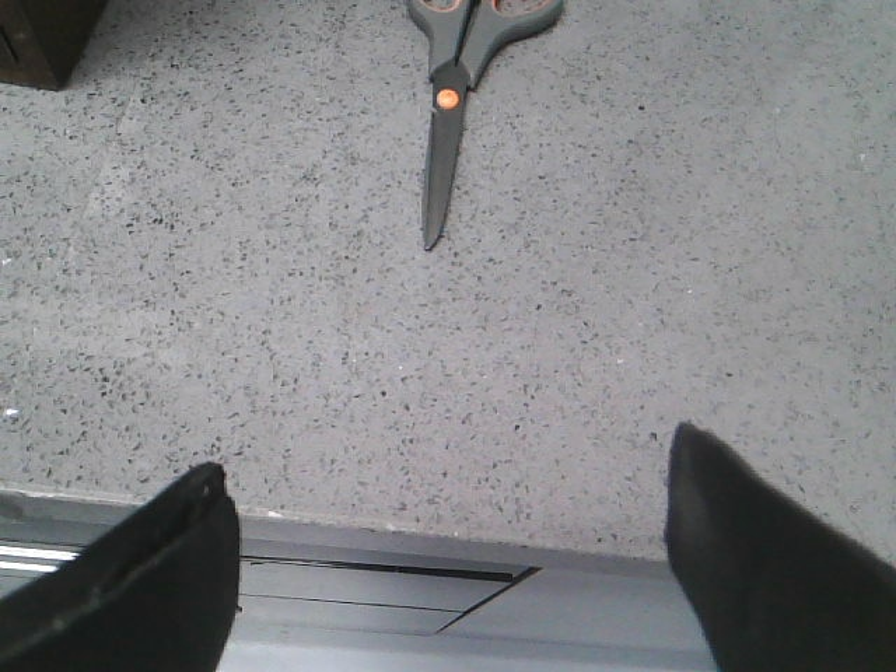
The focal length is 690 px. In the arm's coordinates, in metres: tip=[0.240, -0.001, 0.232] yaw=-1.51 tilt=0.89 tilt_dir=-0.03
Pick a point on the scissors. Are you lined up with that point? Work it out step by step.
Scissors: pixel (468, 31)
Going straight down, the gripper lands at: (421, 612)
Gap right in the image ≈ 0.022 m
Gap up in the image ≈ 0.270 m
Image right, in the arm's axes = (cos(yaw), sin(yaw)) = (cos(-1.51), sin(-1.51)) = (0.061, -0.998)
Image up, in the arm's axes = (-sin(yaw), cos(yaw)) = (0.998, 0.061)
Move = gap right × image right + gap up × image up = 0.022 × (0.061, -0.998) + 0.270 × (0.998, 0.061) = (0.271, -0.005) m
New position = tip + move = (0.240, -0.001) + (0.271, -0.005) = (0.511, -0.006) m
Distance to move = √(0.271² + (-0.005)²) = 0.271 m
Lined up (within 0.02 m)? 0.271 ≥ 0.02, so no
